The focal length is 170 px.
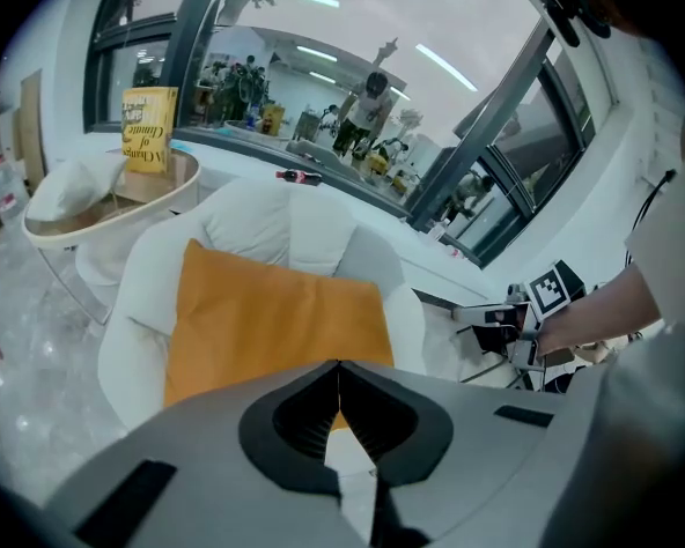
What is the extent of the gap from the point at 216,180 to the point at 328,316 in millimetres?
712

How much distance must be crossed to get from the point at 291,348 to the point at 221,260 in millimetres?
202

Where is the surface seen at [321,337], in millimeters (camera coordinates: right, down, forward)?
(-41, 121, 321)

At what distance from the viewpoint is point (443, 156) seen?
90.5 centimetres

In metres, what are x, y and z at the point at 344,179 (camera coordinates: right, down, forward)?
(0.012, -0.541, 0.933)

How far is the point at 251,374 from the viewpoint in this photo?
0.728 ft

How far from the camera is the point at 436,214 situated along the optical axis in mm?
1041

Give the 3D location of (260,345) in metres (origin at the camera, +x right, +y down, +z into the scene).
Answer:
(-0.129, 0.113, 0.250)

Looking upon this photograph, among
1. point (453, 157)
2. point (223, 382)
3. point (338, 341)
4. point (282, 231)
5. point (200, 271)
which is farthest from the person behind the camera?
point (453, 157)

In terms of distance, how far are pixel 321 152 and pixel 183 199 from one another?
1.201 meters

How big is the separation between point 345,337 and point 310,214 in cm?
35.3

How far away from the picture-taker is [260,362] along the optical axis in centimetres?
23.7

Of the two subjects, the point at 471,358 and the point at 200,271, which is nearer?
the point at 200,271

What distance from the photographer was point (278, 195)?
0.433 m

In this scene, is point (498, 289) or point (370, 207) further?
point (498, 289)

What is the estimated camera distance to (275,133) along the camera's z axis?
3.826 feet

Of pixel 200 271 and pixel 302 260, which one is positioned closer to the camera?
pixel 200 271

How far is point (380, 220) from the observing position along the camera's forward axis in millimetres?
908

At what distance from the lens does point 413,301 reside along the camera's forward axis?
0.593 meters

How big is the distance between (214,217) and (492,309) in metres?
0.569

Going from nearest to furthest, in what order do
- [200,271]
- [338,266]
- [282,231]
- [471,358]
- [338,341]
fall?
[200,271]
[338,341]
[282,231]
[338,266]
[471,358]

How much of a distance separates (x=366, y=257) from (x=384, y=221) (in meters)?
0.442

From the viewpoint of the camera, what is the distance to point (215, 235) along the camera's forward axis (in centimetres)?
34.6
